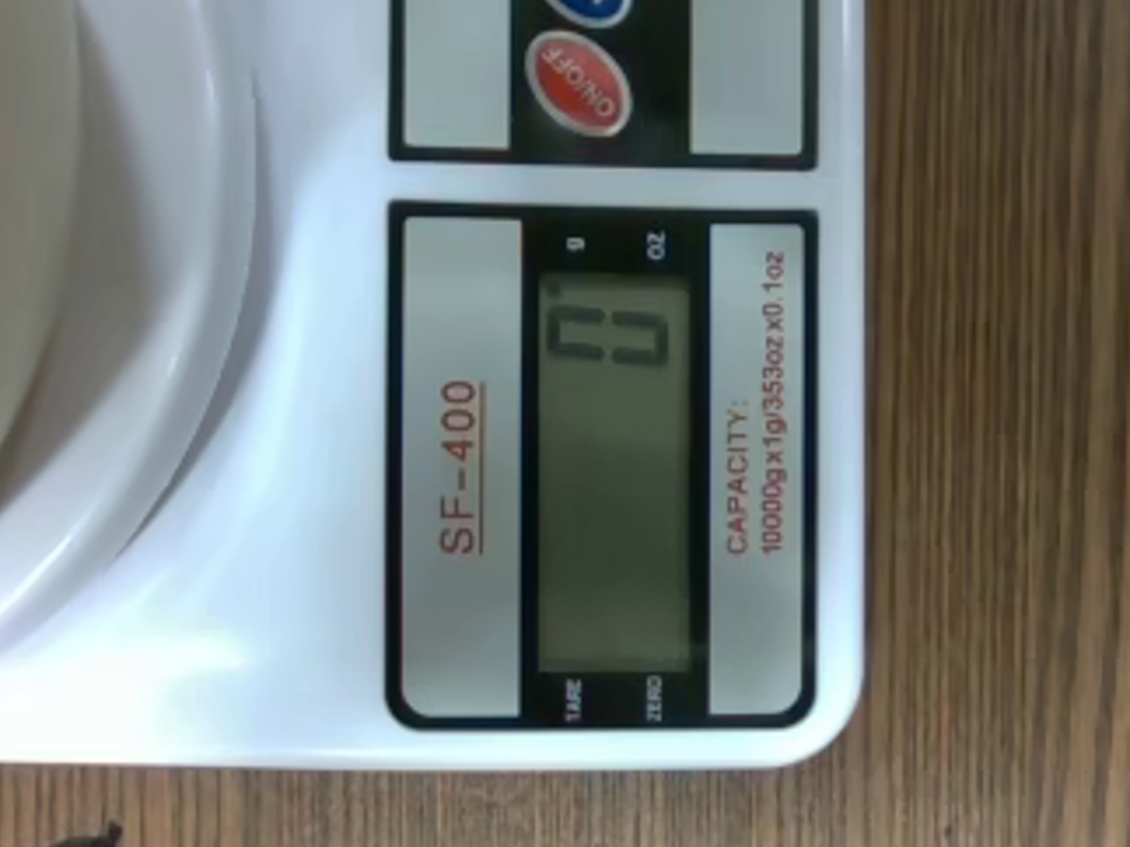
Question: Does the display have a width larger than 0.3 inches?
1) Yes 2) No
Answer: 1) Yes

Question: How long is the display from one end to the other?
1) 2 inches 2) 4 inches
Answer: 1) 2 inches

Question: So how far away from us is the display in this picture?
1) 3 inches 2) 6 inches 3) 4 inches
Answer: 2) 6 inches

